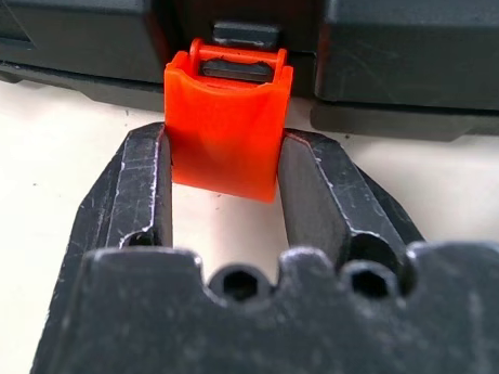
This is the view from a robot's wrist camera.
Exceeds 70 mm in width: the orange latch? no
